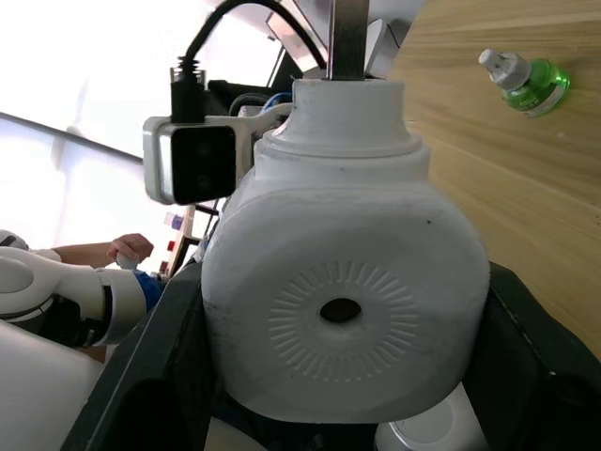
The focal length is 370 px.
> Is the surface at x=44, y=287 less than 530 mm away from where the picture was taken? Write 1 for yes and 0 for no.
1
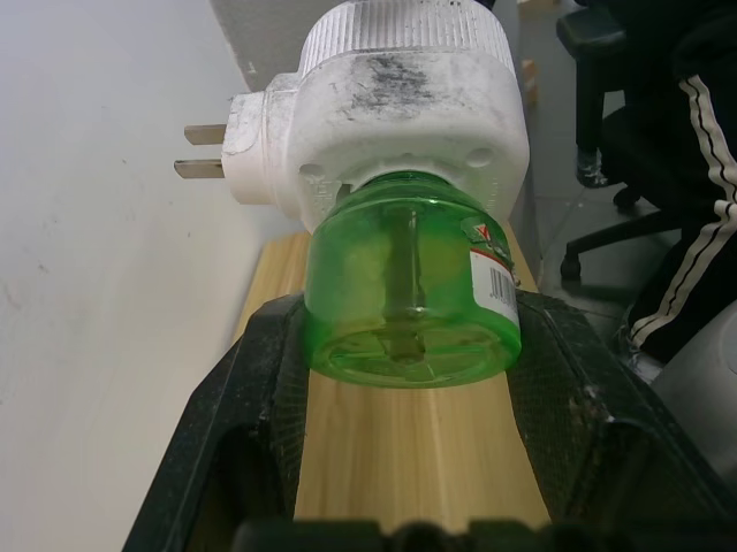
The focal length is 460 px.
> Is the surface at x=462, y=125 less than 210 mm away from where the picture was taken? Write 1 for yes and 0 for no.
1
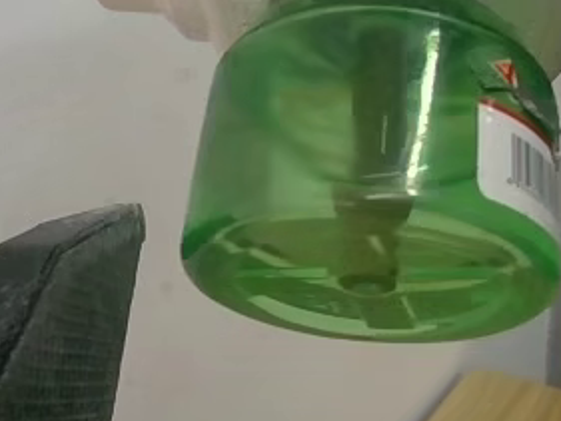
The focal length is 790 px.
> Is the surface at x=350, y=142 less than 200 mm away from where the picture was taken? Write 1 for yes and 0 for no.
1
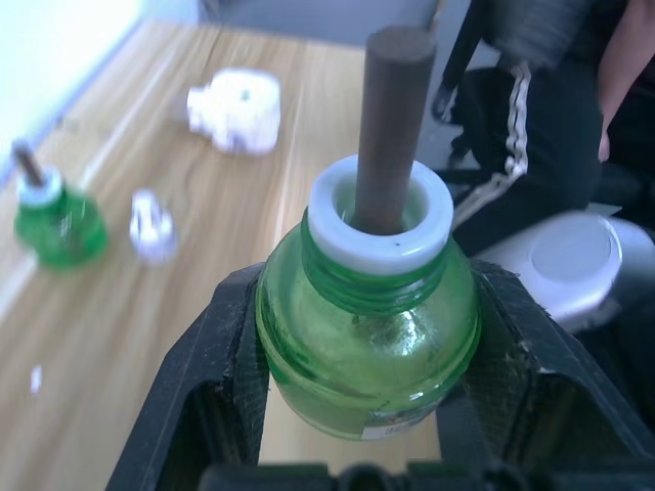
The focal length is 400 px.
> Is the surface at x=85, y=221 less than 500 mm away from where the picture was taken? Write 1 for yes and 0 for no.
1
